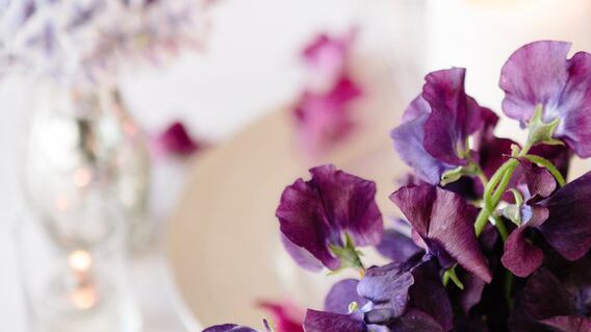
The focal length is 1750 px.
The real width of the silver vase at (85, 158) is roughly 5.8 cm.
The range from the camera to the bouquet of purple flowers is 53.9 cm.
